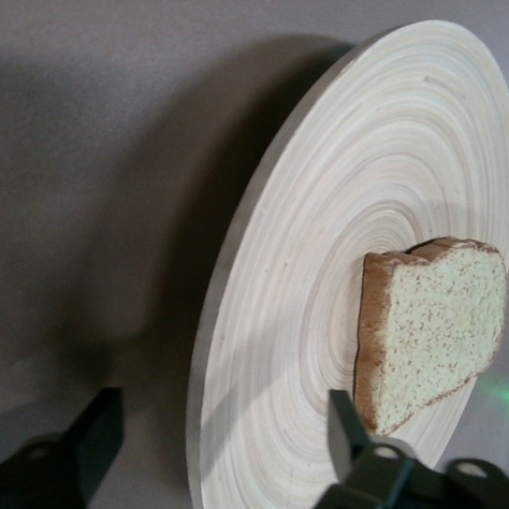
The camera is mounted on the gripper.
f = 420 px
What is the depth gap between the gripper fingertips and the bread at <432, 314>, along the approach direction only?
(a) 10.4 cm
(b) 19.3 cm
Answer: a
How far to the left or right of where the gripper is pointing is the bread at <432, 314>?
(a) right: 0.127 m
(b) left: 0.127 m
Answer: a
